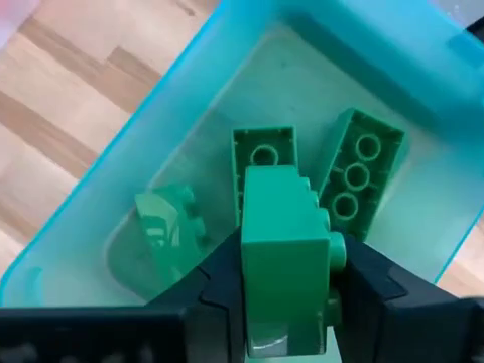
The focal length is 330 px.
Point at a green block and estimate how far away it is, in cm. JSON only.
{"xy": [292, 248], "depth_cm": 7.3}
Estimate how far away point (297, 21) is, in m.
0.17
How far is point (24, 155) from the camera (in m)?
0.17
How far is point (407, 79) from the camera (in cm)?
16.6
